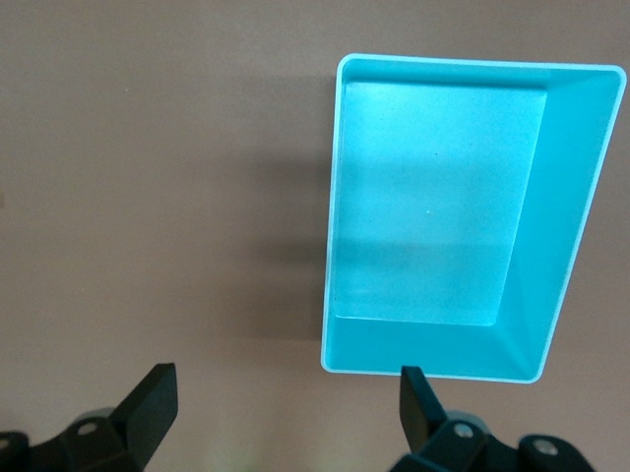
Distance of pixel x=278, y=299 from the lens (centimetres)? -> about 50cm
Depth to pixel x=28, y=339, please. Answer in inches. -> about 21in
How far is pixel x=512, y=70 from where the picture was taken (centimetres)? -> about 32cm
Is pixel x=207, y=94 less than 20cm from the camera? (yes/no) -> no
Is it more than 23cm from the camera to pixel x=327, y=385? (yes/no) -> yes
